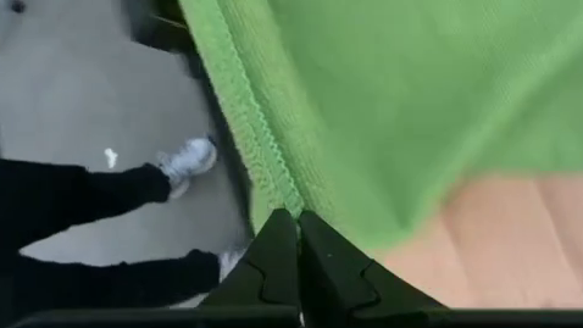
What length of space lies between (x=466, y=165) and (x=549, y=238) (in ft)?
0.165

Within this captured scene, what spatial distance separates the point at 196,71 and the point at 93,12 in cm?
152.9

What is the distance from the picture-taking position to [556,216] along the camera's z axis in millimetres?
198

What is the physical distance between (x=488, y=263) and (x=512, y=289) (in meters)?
0.016

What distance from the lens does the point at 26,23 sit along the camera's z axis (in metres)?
1.704

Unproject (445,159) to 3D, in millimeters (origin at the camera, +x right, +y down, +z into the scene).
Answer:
(81, -3, 215)

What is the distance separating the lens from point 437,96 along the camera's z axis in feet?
0.717

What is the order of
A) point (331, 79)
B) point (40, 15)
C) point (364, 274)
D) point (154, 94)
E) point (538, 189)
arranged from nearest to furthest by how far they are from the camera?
1. point (364, 274)
2. point (538, 189)
3. point (331, 79)
4. point (154, 94)
5. point (40, 15)

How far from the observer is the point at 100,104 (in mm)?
1498

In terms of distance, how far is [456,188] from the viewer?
0.217 m

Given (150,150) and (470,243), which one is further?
(150,150)

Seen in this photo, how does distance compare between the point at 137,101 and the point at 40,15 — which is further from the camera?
the point at 40,15

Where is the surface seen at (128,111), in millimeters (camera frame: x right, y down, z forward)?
(-607, -196, 1430)

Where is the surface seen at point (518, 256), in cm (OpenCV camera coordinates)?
(11.3, 4.6, 20.4)

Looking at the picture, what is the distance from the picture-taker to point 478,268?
212 millimetres

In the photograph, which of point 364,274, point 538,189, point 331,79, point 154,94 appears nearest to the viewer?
point 364,274

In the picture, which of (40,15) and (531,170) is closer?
(531,170)

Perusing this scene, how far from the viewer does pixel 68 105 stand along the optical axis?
1.584 m

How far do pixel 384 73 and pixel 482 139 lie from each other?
0.063m

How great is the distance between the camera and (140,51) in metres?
1.394

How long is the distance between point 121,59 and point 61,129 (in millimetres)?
447

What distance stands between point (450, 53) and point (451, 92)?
21 mm

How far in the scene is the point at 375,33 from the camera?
9.16 inches
